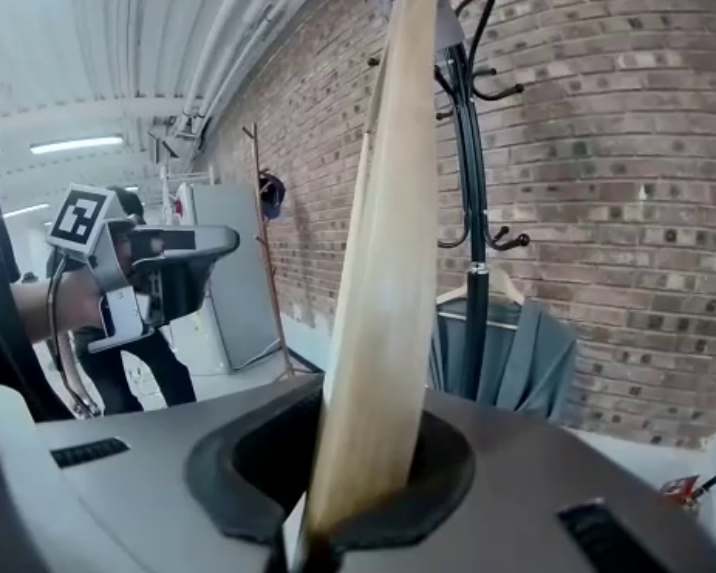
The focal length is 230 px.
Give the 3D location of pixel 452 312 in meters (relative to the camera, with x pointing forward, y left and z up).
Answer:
(0.675, -0.278, -0.078)

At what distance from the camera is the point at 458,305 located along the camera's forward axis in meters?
0.658

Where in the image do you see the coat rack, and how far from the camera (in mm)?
[469,191], 465 mm

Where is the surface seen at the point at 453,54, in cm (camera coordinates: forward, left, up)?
(35.0, -22.2, 49.1)

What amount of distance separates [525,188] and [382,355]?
2.609ft

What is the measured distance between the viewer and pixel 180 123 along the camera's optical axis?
6.355 ft

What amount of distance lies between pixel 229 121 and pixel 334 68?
5.769ft

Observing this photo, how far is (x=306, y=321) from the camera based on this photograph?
176.3 centimetres

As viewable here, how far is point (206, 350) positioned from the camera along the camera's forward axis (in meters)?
2.101

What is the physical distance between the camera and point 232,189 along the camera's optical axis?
1590mm

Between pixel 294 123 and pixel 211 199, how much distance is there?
2.759ft

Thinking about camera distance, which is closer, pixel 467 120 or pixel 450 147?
pixel 467 120

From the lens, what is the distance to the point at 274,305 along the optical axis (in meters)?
1.377

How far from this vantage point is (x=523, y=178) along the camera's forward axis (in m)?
0.590

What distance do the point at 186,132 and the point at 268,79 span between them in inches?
73.89

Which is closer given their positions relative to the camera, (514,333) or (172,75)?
(514,333)

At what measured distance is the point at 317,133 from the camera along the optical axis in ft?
3.677

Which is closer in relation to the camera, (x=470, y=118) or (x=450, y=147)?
(x=470, y=118)
